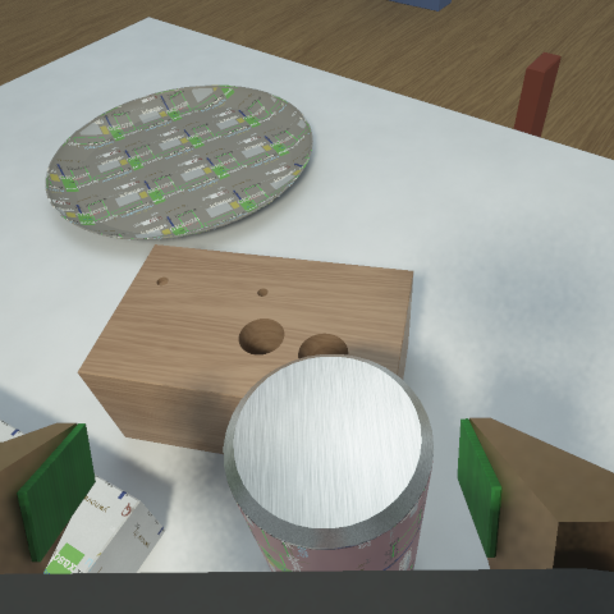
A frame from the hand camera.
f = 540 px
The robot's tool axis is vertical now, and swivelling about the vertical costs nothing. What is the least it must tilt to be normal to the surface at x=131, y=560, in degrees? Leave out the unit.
90
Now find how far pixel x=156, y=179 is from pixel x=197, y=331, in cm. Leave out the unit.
24.5
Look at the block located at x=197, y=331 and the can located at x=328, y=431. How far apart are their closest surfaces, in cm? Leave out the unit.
0.6
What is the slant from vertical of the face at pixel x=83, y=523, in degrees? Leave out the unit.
90
